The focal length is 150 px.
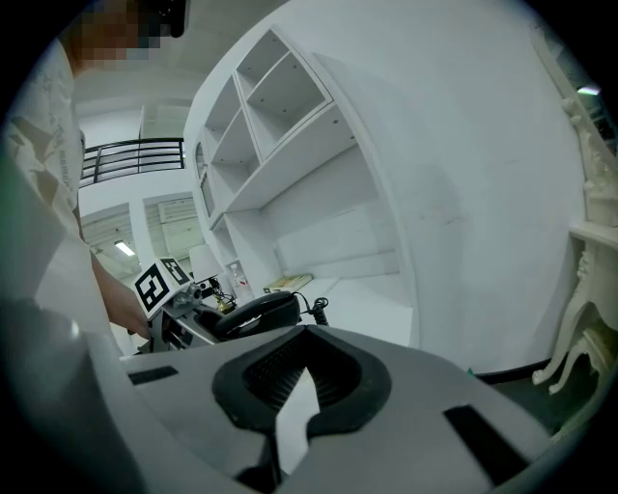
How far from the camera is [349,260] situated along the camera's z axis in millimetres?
591

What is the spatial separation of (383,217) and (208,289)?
1.41 meters

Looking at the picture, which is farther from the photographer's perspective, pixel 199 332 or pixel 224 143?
pixel 224 143

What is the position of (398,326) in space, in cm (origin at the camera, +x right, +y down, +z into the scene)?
(17.9, 15.9, 24.8)

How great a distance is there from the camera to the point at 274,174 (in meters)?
0.49

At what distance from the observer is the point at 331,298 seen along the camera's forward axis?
476 mm

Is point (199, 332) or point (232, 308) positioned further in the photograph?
point (232, 308)

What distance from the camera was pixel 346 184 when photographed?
1.683 feet

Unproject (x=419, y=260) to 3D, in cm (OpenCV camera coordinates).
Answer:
(38.2, 4.5, 43.7)

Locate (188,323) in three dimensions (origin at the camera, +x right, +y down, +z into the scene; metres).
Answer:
(-0.164, 0.103, 0.152)

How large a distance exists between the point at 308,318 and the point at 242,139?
81.0cm

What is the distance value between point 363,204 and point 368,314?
1.211ft

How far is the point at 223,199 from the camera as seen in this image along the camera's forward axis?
672 millimetres

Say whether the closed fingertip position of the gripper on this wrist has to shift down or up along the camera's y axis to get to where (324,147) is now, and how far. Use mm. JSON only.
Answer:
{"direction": "up", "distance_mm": 378}

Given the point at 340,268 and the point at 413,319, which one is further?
the point at 340,268

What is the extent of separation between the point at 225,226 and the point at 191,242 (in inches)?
122.32

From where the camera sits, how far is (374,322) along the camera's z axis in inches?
11.28

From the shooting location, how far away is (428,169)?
349mm

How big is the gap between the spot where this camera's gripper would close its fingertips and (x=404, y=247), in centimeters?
27.0

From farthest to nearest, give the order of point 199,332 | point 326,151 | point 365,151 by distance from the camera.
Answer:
point 326,151, point 365,151, point 199,332

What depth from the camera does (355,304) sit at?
1.274 ft

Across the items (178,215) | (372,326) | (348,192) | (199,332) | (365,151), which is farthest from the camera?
(178,215)

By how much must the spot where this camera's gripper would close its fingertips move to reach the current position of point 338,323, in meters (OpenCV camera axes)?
(0.078, 0.133, 0.225)

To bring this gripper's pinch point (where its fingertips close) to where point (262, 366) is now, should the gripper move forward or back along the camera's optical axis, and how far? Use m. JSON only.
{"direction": "back", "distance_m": 0.048}

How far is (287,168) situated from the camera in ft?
1.57

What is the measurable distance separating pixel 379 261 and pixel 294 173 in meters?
0.47

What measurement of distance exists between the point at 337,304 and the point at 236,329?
30.9 centimetres
